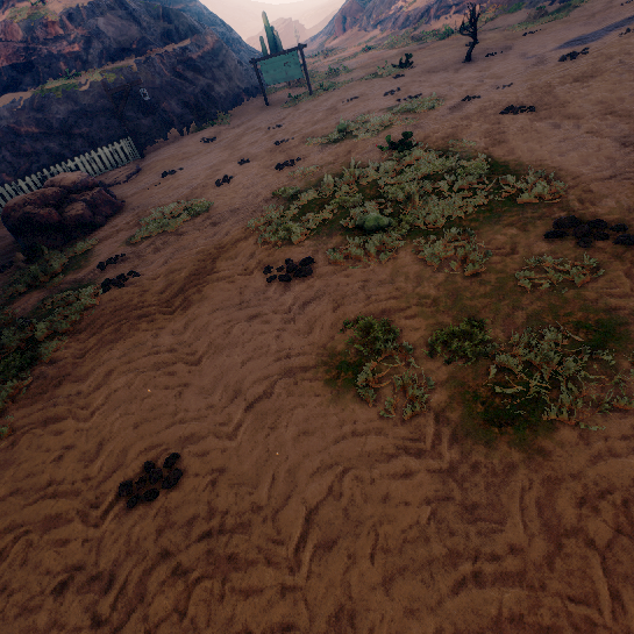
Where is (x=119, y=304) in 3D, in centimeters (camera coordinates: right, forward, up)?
(-349, 647, 23)

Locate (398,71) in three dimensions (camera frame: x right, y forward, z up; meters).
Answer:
(3.82, 17.42, 11.59)

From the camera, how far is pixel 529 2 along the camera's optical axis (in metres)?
20.4

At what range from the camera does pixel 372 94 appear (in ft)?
49.1

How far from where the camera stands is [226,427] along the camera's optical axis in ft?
12.9

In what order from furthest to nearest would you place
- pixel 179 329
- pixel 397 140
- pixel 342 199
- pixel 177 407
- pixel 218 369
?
1. pixel 397 140
2. pixel 342 199
3. pixel 179 329
4. pixel 218 369
5. pixel 177 407

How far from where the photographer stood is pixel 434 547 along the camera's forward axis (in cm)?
265

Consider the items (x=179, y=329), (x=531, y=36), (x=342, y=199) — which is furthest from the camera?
(x=531, y=36)

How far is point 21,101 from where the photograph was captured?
16747 millimetres

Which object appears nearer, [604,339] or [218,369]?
[604,339]

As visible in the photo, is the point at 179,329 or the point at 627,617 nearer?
the point at 627,617

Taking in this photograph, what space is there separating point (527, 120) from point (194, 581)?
401 inches

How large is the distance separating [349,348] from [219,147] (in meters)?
13.3

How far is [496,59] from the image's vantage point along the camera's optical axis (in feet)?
45.3

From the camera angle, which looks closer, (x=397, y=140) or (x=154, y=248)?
(x=154, y=248)

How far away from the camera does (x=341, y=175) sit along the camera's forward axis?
873 centimetres

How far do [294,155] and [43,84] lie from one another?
17393mm

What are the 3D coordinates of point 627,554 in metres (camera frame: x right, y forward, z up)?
(1.93, 2.39, -1.48)

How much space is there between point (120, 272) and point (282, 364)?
497 centimetres

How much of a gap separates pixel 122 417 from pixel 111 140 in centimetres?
1781

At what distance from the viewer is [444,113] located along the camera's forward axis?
1041 centimetres

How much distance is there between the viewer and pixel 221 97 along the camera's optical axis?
21.6 m

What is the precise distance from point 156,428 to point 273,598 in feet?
7.43
